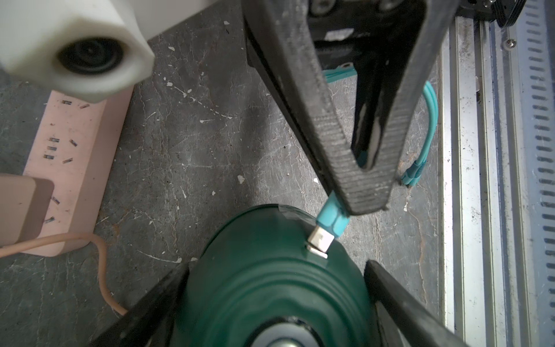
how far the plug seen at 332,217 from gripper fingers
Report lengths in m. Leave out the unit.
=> 0.049
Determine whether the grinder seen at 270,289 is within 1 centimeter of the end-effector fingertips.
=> No
